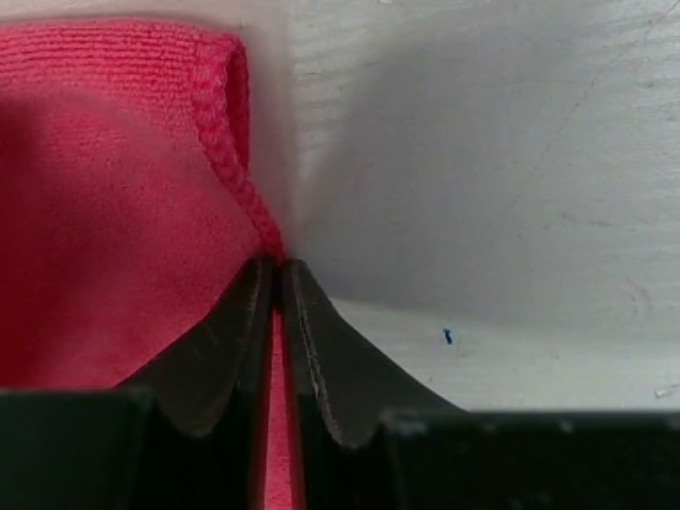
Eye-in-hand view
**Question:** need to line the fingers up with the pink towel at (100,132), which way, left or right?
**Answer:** Left.

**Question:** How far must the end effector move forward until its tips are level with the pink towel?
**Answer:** 1.3cm.

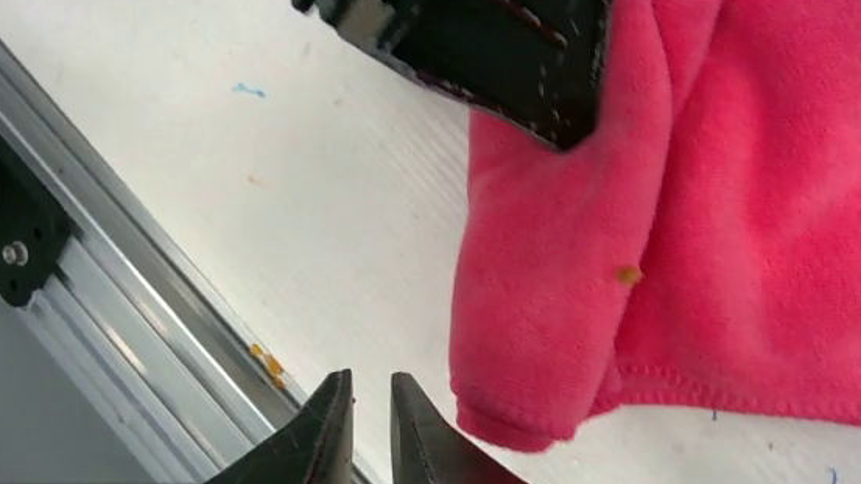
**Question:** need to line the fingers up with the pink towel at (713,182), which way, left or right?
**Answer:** Right.

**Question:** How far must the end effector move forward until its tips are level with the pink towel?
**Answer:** 5.5cm.

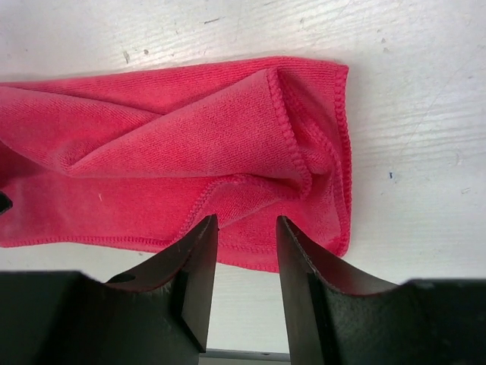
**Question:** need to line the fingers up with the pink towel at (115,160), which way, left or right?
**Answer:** Left.

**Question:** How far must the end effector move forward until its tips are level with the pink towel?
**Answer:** 4.6cm.

